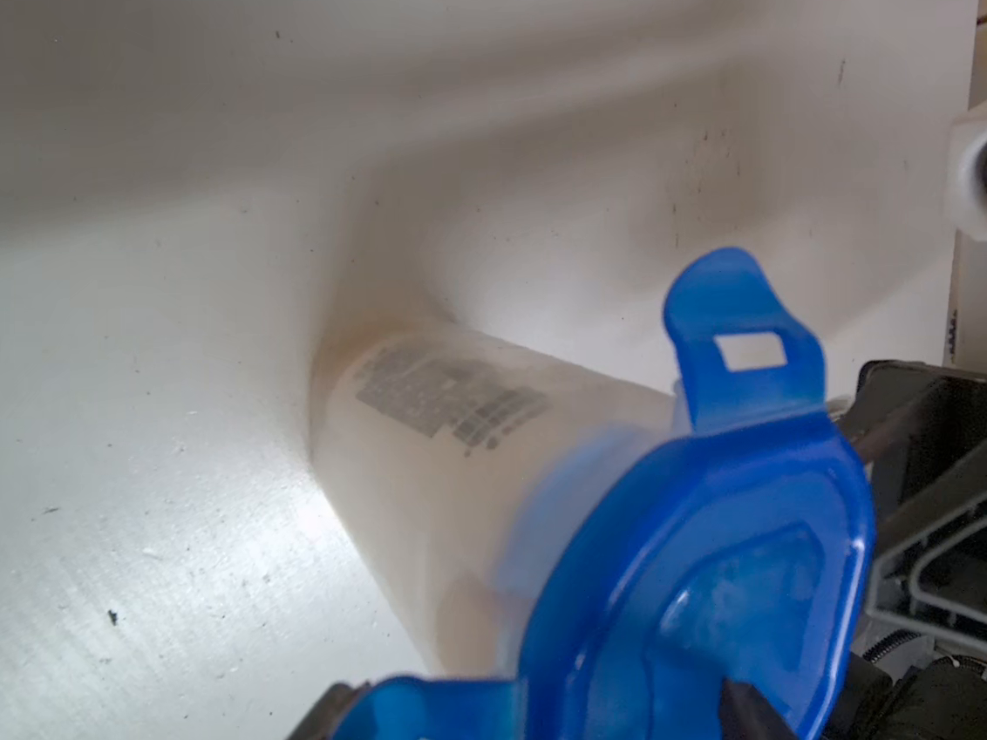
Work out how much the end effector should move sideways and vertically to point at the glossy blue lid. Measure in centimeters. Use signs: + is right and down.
[2.5, -2.2]

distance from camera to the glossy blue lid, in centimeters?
8.9

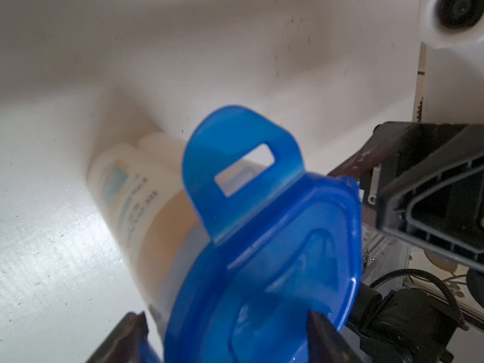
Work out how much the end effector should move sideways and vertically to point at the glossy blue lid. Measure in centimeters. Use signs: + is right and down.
[1.7, -2.6]

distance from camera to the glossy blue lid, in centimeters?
8.4

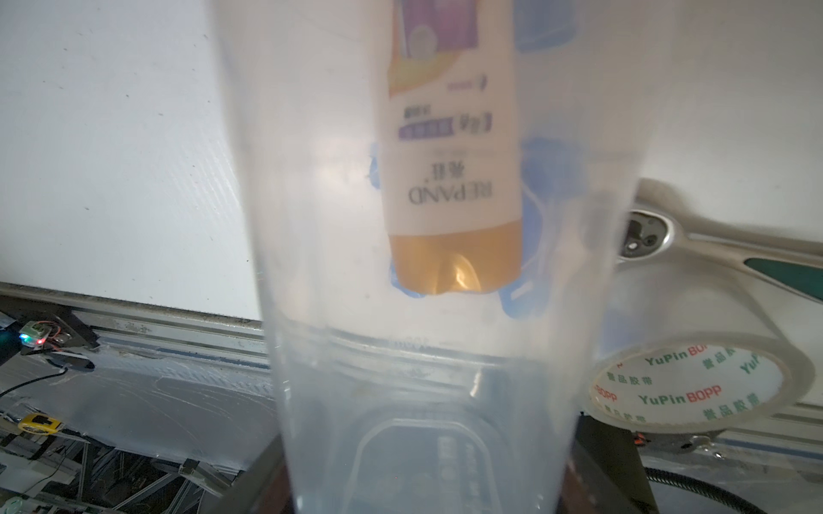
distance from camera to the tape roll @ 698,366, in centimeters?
17.1

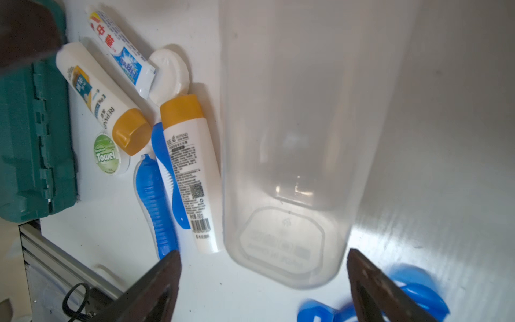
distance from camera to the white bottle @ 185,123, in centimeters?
14.0

